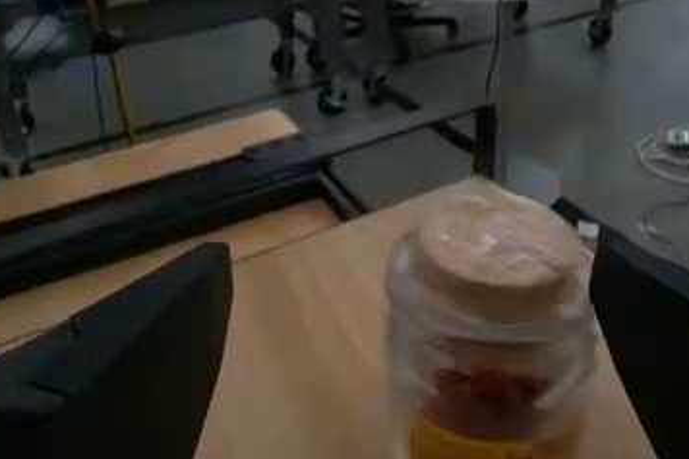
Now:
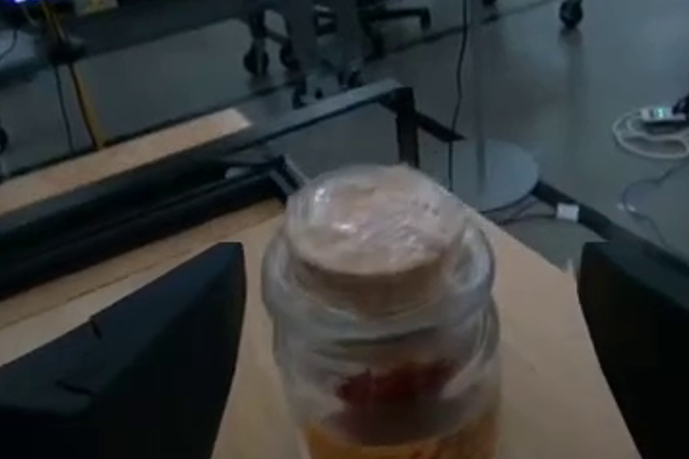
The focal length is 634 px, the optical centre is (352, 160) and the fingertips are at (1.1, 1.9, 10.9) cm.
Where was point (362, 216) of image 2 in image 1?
[488, 233]
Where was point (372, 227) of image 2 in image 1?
[498, 244]
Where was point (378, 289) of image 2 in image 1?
[498, 299]
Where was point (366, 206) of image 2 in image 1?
[490, 224]
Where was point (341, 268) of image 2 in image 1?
[472, 276]
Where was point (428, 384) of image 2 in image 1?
[525, 391]
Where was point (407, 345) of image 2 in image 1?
[513, 353]
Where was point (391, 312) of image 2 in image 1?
[506, 321]
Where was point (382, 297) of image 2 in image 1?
[500, 306]
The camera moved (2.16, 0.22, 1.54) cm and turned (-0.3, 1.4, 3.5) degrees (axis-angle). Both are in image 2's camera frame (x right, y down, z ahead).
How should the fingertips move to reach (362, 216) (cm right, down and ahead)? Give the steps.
Match in image 1: (488, 233)
Lens distortion: small
Corrected for the turn = (488, 233) rotated by (0.3, -1.4, -3.5) degrees = (476, 221)
Disparity in x = 476 - 362 = 114 px
Pixels from centre = 476 - 352 = 124 px
Depth = (focal length * move right - pixels from centre * move ahead) / disparity = (634 * 2.16 - 124 * 1.54) / 114 = (1369.44 - 190.96) / 114 = 1178.48 / 114 = 10.3 cm
Right of the camera = (x - centre x) * depth / focal length = (362 - 352) * 10.3 / 634 = 0.2 cm
Down from the camera = (y - centre y) * depth / focal length = (216 - 160) * 10.3 / 634 = 0.9 cm
Offset = (right, down, depth) - fingertips = (0.2, 0.9, 10.3) - (1.1, 1.9, 10.9) = (-0.9, -1.0, -0.6) cm
Between the fingers? maybe
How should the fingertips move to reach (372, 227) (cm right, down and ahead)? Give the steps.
Match in image 1: (498, 244)
Lens distortion: small
Corrected for the turn = (498, 244) rotated by (0.3, -1.4, -3.5) degrees = (486, 232)
Disparity in x = 486 - 372 = 114 px
Pixels from centre = 486 - 352 = 134 px
Depth = (focal length * move right - pixels from centre * move ahead) / disparity = (634 * 2.16 - 134 * 1.54) / 114 = (1369.44 - 206.36) / 114 = 1163.08 / 114 = 10.2 cm
Right of the camera = (x - centre x) * depth / focal length = (372 - 352) * 10.2 / 634 = 0.3 cm
Down from the camera = (y - centre y) * depth / focal length = (227 - 160) * 10.2 / 634 = 1.1 cm
Offset = (right, down, depth) - fingertips = (0.3, 1.1, 10.2) - (1.1, 1.9, 10.9) = (-0.8, -0.8, -0.7) cm
Between the fingers? yes
